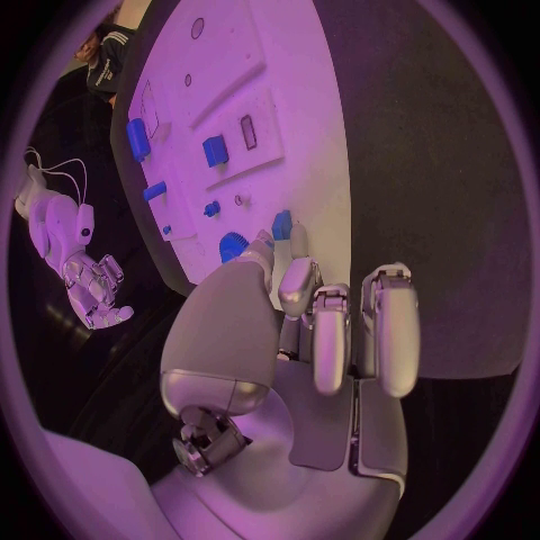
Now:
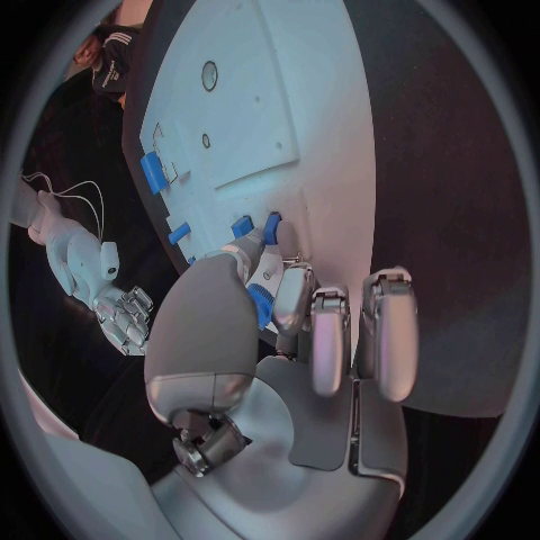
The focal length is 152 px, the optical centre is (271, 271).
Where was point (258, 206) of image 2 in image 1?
[230, 121]
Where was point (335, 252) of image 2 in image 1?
[307, 144]
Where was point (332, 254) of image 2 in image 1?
[304, 148]
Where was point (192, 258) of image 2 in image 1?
[168, 227]
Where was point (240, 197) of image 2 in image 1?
[214, 121]
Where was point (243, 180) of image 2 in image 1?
[218, 106]
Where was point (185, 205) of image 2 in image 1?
[163, 165]
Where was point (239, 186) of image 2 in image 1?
[214, 113]
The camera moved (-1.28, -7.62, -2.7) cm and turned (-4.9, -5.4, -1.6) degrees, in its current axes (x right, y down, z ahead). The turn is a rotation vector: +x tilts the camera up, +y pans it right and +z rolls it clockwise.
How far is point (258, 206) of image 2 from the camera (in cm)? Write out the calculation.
In image 1: (230, 121)
Lens distortion: too large to triangulate
Estimated depth ~ 13.4 cm
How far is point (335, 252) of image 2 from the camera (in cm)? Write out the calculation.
In image 1: (307, 144)
Lens distortion: too large to triangulate
Estimated depth ~ 12.0 cm
